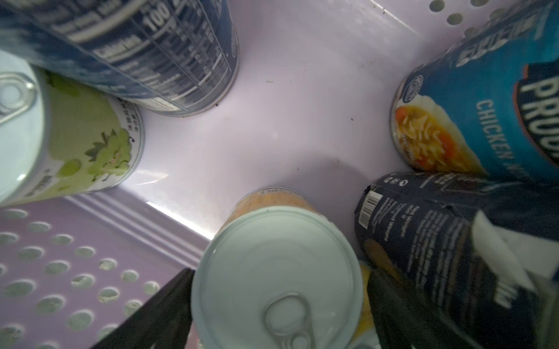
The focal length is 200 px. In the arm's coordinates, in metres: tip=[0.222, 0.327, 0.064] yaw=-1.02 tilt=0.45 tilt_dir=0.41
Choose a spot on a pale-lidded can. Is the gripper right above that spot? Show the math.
Pale-lidded can: at (277, 271)
Where the gripper would land: (281, 281)
Offset right in the image ≈ -0.003 m
Offset up in the image ≈ 0.012 m
Image right, in the arm's axes = (cos(yaw), sin(yaw)) = (cos(-1.02), sin(-1.02)) = (0.523, -0.852)
Image up, in the arm's axes = (-sin(yaw), cos(yaw)) = (0.852, 0.523)
Move = offset right × image right + offset up × image up = -0.003 × (0.523, -0.852) + 0.012 × (0.852, 0.523) = (0.009, 0.009) m
Goal = tip + move = (0.222, 0.327) + (0.009, 0.009) = (0.231, 0.336) m
Length of the move = √(0.009² + 0.009²) = 0.013 m
Lined up (within 0.02 m)? 0.013 < 0.02, so yes
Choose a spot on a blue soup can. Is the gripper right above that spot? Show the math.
Blue soup can: at (468, 120)
Where the gripper would land: (281, 281)
Offset right in the image ≈ 0.079 m
Offset up in the image ≈ 0.071 m
Image right, in the arm's axes = (cos(yaw), sin(yaw)) = (cos(-1.02), sin(-1.02)) = (0.523, -0.852)
Image up, in the arm's axes = (-sin(yaw), cos(yaw)) = (0.852, 0.523)
Move = offset right × image right + offset up × image up = 0.079 × (0.523, -0.852) + 0.071 × (0.852, 0.523) = (0.102, -0.030) m
Goal = tip + move = (0.222, 0.327) + (0.102, -0.030) = (0.324, 0.297) m
Length of the move = √(0.102² + (-0.030)²) = 0.106 m
Lined up (within 0.02 m)? 0.106 ≥ 0.02, so no
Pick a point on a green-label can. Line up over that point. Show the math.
Green-label can: at (84, 151)
Where the gripper would land: (281, 281)
Offset right in the image ≈ -0.093 m
Offset up in the image ≈ 0.057 m
Image right, in the arm's axes = (cos(yaw), sin(yaw)) = (cos(-1.02), sin(-1.02)) = (0.523, -0.852)
Image up, in the arm's axes = (-sin(yaw), cos(yaw)) = (0.852, 0.523)
Move = offset right × image right + offset up × image up = -0.093 × (0.523, -0.852) + 0.057 × (0.852, 0.523) = (0.000, 0.109) m
Goal = tip + move = (0.222, 0.327) + (0.000, 0.109) = (0.222, 0.436) m
Length of the move = √(0.000² + 0.109²) = 0.109 m
Lined up before the move (within 0.02 m)? 0.109 ≥ 0.02, so no
